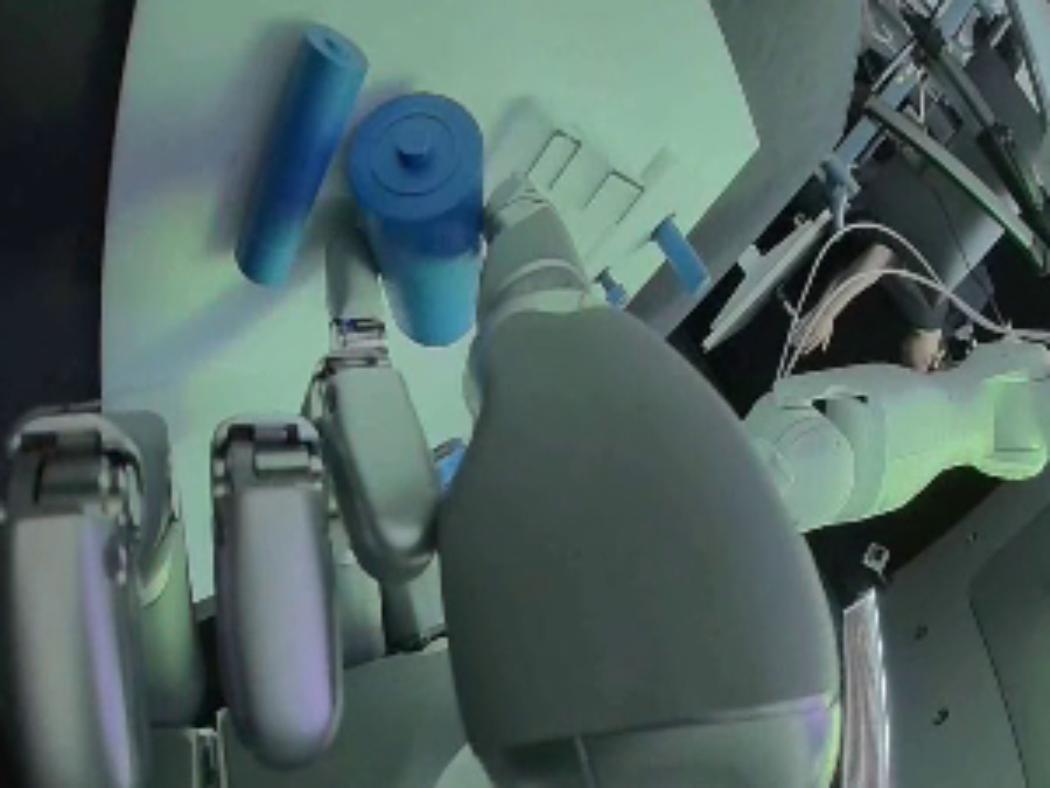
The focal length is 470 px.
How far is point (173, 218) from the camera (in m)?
0.10
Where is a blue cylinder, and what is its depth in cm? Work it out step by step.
Location: (327, 78)
Edge pixels: (254, 277), (340, 36)
Size in pixels = √((340 - 254)² + (277 - 36)²) = 256 px
True size ≈ 5.1 cm
Depth = focal length × true size / size in pixels = 470 × 5.1 / 256 = 9.4 cm
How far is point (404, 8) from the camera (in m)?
0.10
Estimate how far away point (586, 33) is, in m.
0.13
